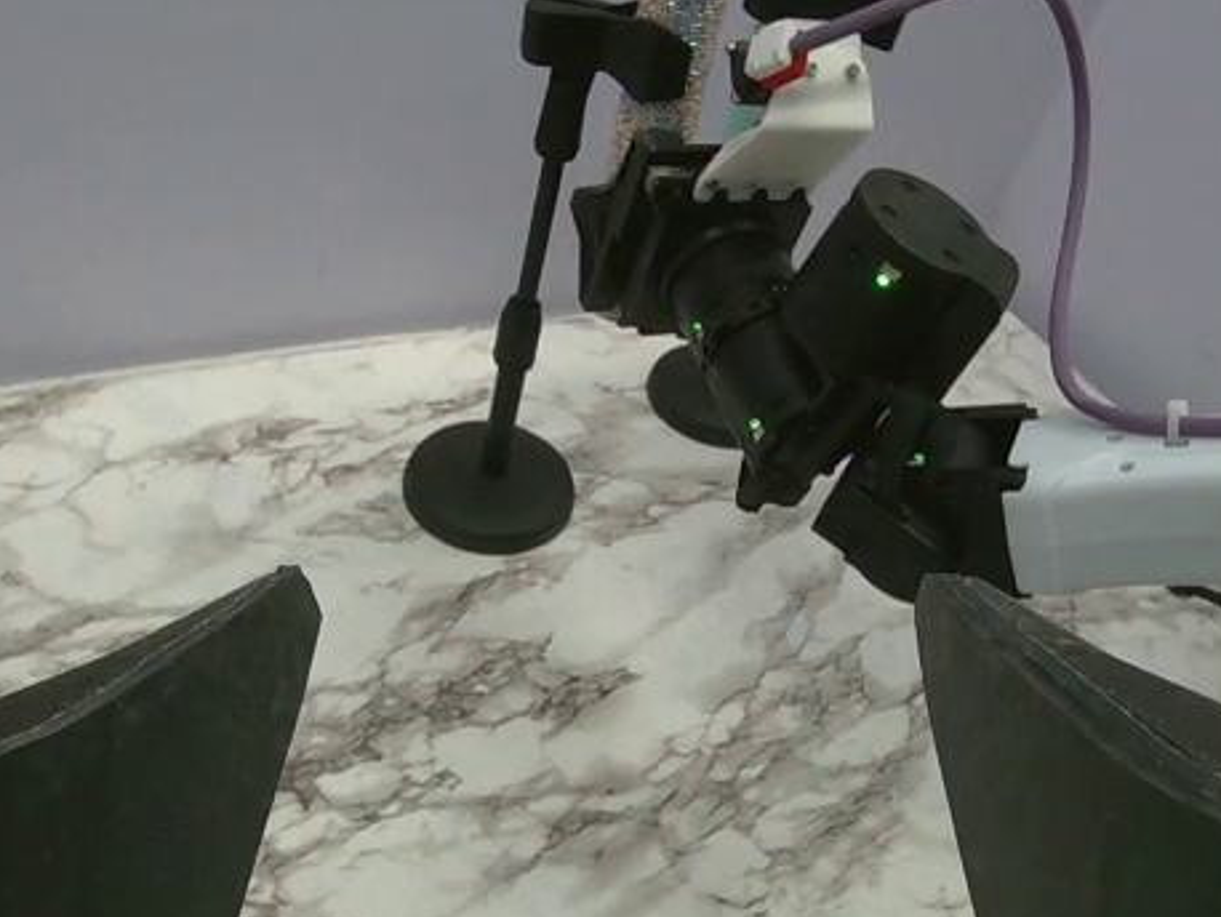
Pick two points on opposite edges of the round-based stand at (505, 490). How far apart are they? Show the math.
Actual span ≈ 10.7 cm
Edge pixels: (403, 475), (572, 501)
Apparent span = √((572 − 403)² + (501 − 475)²) = 171 px
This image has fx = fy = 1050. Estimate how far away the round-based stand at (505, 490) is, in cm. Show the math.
Distance from the camera = focal length × actual span ÷ apparent span = 1050 × 10.7 ÷ 171 = 65.7 cm
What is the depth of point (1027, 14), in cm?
88.1
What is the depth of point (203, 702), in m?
0.115
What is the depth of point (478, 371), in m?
0.766
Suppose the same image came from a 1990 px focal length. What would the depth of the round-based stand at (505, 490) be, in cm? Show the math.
Distance from the camera = focal length × actual span ÷ apparent span = 1990 × 10.7 ÷ 171 = 124.5 cm
